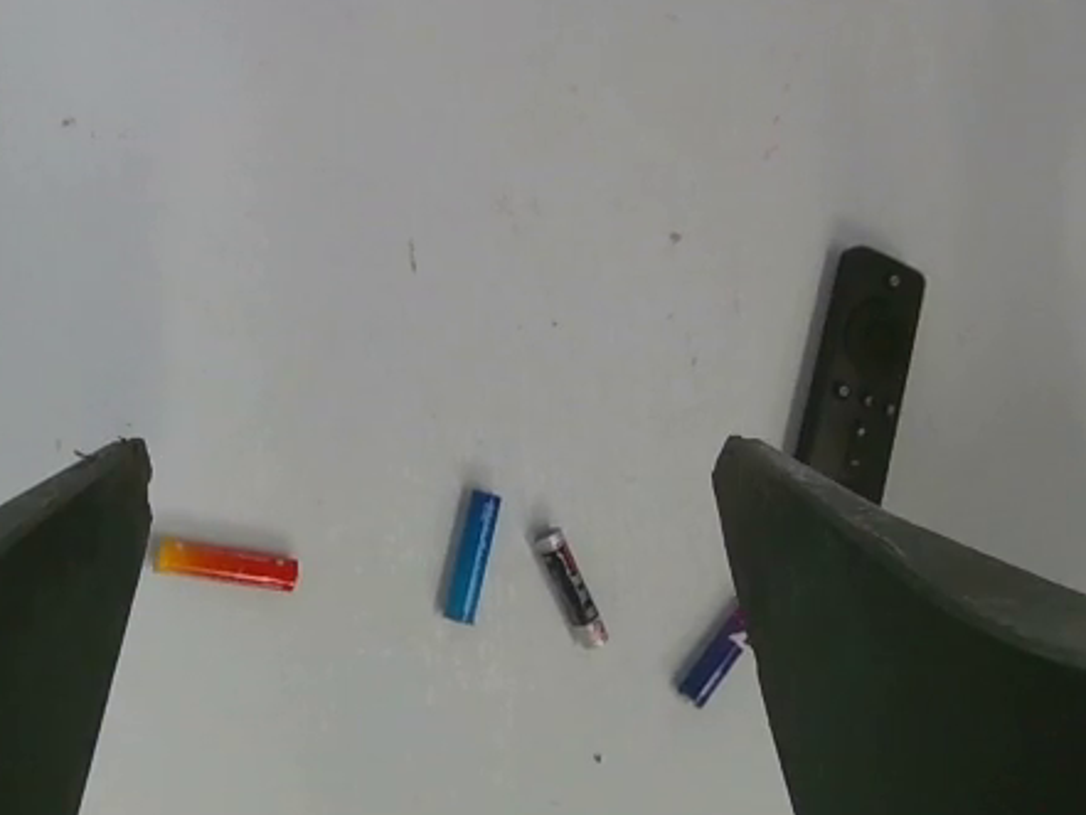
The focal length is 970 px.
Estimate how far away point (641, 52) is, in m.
0.37
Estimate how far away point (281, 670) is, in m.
0.30
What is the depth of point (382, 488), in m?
0.32
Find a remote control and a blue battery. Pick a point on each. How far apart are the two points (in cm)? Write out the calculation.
Remote control: pixel (875, 296), depth ≈ 38.0 cm
Blue battery: pixel (481, 510), depth ≈ 32.2 cm
Offset across the image ≈ 17.5 cm
Depth offset = 38.0 - 32.2 = 5.8 cm
Total distance = √(offset across the image² + depth offset²) = √(17.5² + 5.8²) = 18.4 cm
